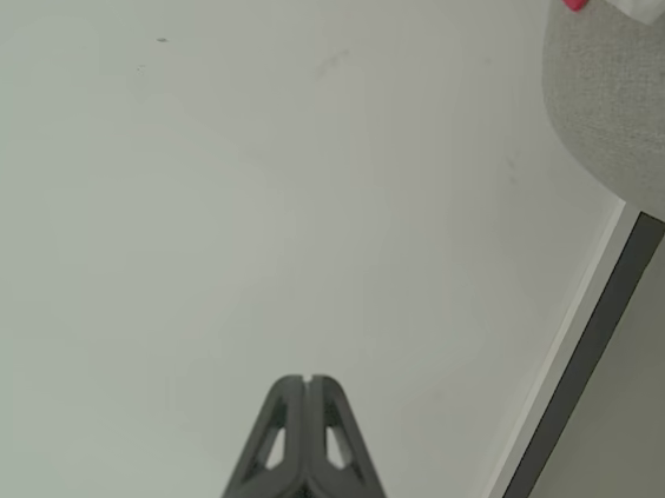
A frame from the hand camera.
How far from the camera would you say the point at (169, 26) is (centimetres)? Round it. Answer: 58 cm.
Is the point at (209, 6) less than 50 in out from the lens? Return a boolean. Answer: True
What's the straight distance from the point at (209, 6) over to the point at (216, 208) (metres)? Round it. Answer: About 0.19 m apart.
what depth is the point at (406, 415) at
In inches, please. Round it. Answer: 29 in.
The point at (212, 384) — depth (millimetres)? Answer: Looks like 689 mm.
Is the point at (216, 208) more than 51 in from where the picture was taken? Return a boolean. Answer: False
